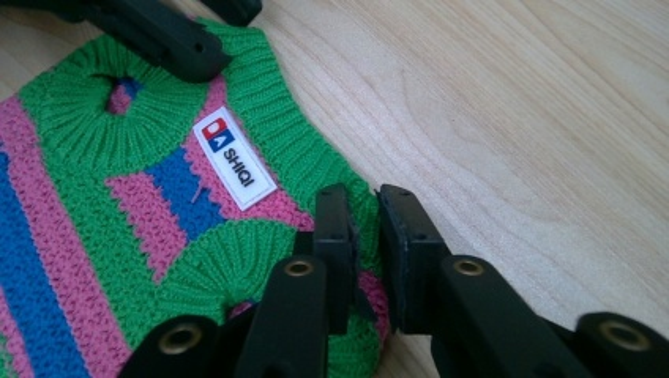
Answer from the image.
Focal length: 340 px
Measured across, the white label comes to 12 mm.
